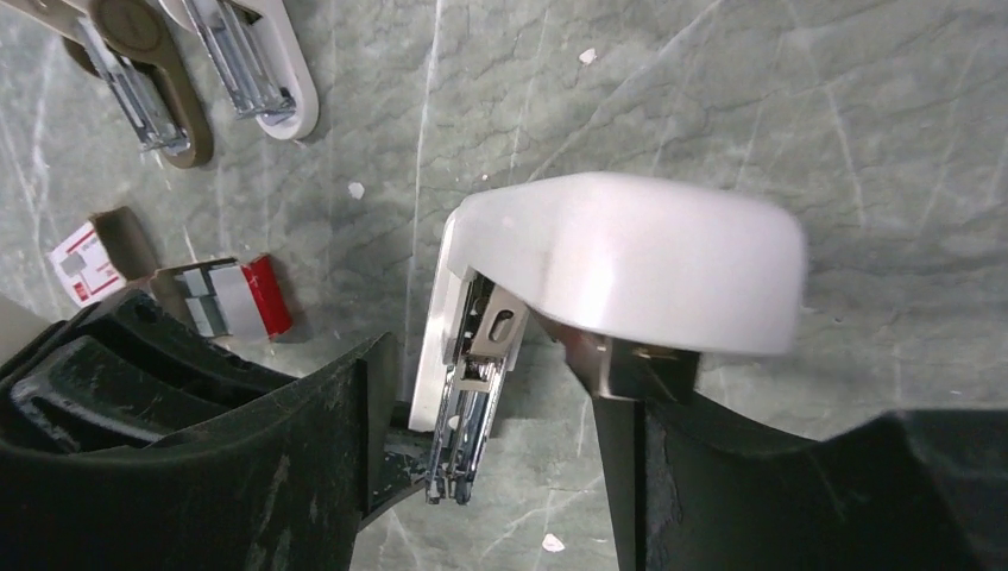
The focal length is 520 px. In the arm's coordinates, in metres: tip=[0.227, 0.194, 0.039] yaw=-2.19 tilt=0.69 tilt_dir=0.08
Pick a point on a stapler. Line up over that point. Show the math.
Stapler: pixel (113, 30)
Going straight down, the gripper lands at: (493, 347)
Error right in the image ≈ -0.163 m
Error up in the image ≈ 0.091 m
Image right, in the arm's axes = (cos(yaw), sin(yaw)) = (cos(-2.19), sin(-2.19)) = (-0.580, -0.814)
Image up, in the arm's axes = (-sin(yaw), cos(yaw)) = (0.814, -0.580)
Move = error right × image right + error up × image up = -0.163 × (-0.580, -0.814) + 0.091 × (0.814, -0.580) = (0.169, 0.080) m
Goal = tip + move = (0.227, 0.194) + (0.169, 0.080) = (0.396, 0.274) m
Distance to move = √(0.169² + 0.080²) = 0.187 m
Already lined up (within 0.02 m)? 0.187 ≥ 0.02, so no
